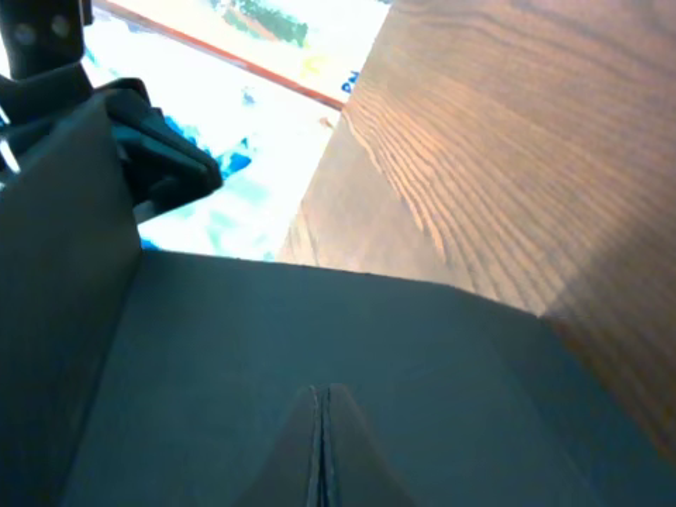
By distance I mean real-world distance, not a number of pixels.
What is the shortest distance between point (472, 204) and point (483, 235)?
0.037m

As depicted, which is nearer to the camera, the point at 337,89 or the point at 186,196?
the point at 186,196

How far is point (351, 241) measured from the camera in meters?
0.649

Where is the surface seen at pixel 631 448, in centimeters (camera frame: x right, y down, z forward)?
(14.1, 9.4, 22.5)

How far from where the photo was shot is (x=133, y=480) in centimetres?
13.2

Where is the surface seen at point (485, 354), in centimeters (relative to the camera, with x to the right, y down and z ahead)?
(8.0, 5.5, 25.4)

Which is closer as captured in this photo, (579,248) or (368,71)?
(579,248)

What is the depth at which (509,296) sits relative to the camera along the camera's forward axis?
347 millimetres

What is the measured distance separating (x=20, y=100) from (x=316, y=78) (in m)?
0.900

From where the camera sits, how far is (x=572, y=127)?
1.098ft

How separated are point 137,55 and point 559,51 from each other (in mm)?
925

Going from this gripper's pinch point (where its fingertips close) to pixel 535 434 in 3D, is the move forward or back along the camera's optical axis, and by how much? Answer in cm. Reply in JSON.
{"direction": "forward", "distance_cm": 11.8}

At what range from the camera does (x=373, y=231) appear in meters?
0.589

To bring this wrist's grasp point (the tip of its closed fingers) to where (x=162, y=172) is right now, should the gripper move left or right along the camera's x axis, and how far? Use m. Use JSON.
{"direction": "left", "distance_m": 0.078}

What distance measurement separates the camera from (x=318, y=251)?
75.7 cm

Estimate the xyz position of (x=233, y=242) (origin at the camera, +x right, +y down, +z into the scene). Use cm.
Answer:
(-29.9, -3.0, 128.8)

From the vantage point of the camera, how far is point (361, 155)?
70.3 centimetres

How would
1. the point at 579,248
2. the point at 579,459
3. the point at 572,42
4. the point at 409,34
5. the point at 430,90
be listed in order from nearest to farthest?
the point at 579,459
the point at 579,248
the point at 572,42
the point at 430,90
the point at 409,34

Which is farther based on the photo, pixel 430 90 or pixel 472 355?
pixel 430 90

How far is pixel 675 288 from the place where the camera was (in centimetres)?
24.3

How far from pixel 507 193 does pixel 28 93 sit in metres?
0.334

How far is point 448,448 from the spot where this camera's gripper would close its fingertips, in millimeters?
111

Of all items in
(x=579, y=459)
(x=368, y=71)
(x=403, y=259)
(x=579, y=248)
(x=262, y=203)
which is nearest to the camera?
(x=579, y=459)

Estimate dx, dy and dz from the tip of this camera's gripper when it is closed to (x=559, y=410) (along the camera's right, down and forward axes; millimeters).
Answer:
(116, 45, 140)

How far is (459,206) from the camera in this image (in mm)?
433

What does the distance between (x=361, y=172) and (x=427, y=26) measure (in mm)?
214

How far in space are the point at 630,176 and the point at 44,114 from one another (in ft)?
1.083
